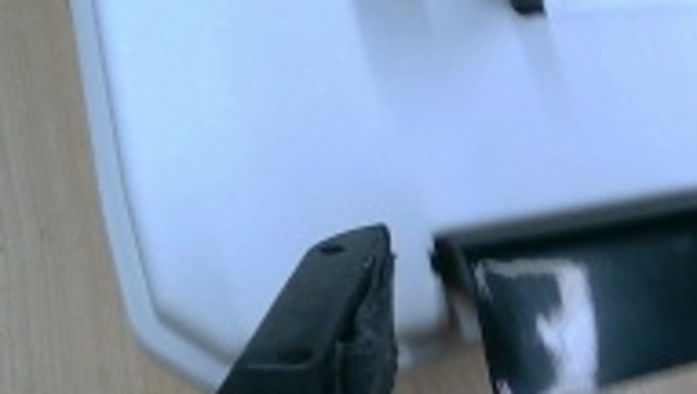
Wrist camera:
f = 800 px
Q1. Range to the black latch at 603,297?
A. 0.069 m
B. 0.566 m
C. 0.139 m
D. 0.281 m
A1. C. 0.139 m

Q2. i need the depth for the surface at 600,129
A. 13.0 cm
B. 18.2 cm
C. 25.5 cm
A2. B. 18.2 cm

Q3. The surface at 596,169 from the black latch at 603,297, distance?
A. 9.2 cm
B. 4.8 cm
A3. B. 4.8 cm

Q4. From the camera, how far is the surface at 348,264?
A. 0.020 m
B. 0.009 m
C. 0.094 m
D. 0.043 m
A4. C. 0.094 m

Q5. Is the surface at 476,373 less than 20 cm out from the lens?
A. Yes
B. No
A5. B. No

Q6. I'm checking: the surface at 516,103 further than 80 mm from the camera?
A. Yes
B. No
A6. A. Yes

